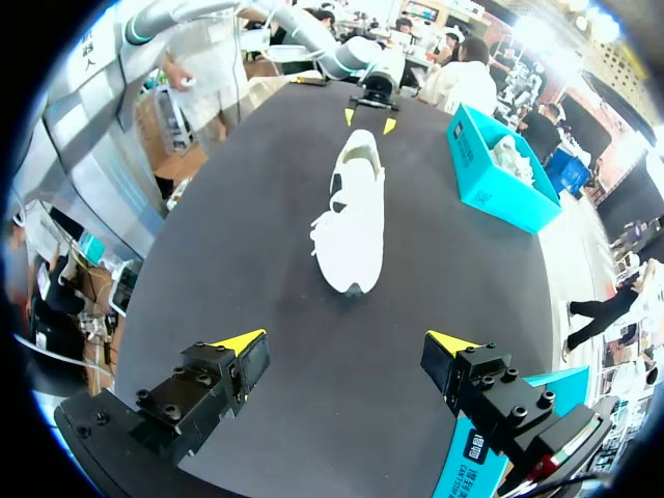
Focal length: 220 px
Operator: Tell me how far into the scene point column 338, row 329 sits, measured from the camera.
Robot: 316 millimeters from the camera.
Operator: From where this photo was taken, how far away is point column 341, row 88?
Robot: Estimated at 688 millimeters.
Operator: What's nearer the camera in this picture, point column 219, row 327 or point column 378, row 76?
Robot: Point column 219, row 327 is nearer.
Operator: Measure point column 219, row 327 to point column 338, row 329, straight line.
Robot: 189 millimeters or so.
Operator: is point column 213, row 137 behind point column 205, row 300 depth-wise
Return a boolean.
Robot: true
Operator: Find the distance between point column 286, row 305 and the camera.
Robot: Somewhere near 321 millimeters.
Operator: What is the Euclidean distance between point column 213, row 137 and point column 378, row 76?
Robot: Straight line: 905 millimeters.
